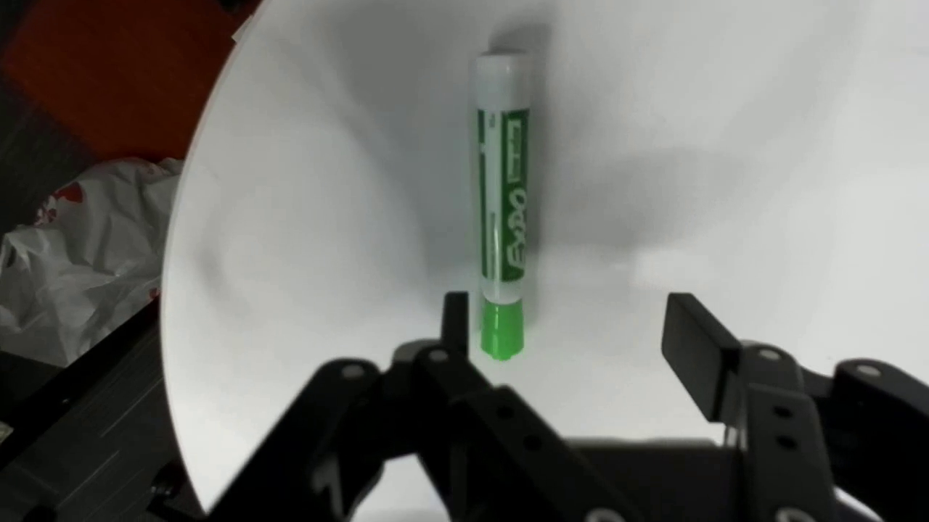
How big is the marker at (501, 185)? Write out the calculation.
True size ≈ 12.2 cm
Endpoints: (501, 52), (501, 359)
Apparent size = 359 - 52 = 307 px
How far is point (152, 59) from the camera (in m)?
0.89
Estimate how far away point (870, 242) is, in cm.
21.0
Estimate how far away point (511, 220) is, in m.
0.20
